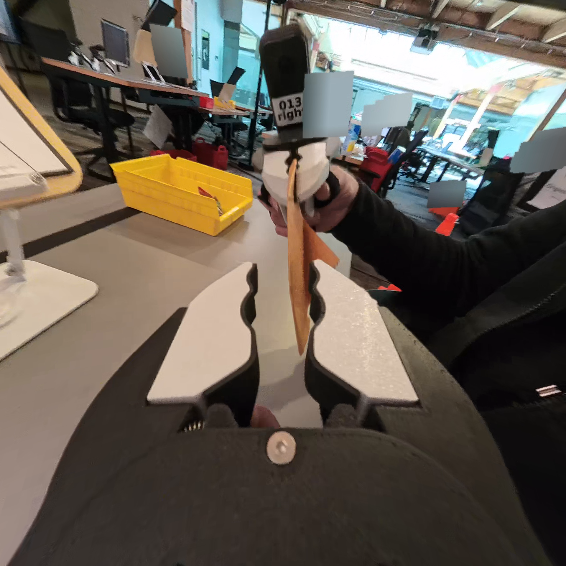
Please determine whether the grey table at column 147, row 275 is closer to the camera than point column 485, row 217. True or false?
True
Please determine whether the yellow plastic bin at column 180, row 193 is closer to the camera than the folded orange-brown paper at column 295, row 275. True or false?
False
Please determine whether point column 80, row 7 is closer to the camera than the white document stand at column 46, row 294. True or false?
False
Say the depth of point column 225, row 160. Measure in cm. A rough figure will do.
341
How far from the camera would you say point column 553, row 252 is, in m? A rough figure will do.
0.28
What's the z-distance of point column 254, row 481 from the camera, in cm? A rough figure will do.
4
